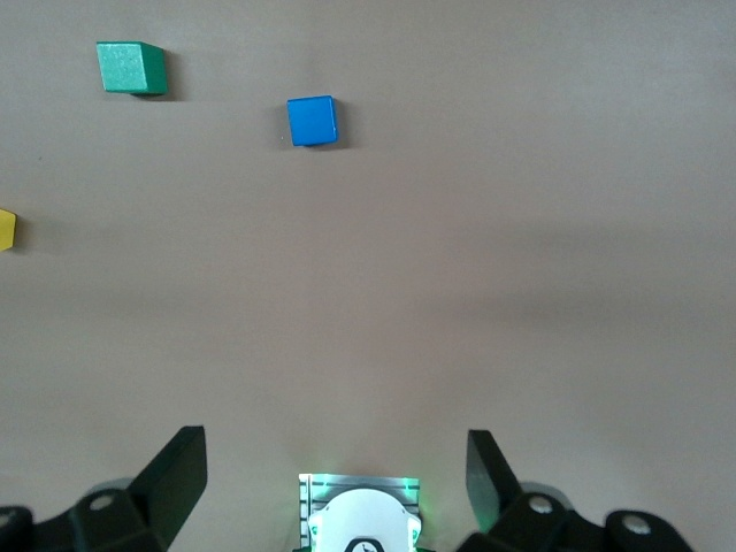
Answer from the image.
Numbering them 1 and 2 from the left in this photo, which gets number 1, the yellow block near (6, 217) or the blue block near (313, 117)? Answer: the yellow block
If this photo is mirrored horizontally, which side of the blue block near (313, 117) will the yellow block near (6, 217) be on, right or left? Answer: right
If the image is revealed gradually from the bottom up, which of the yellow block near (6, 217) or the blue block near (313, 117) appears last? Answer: the blue block
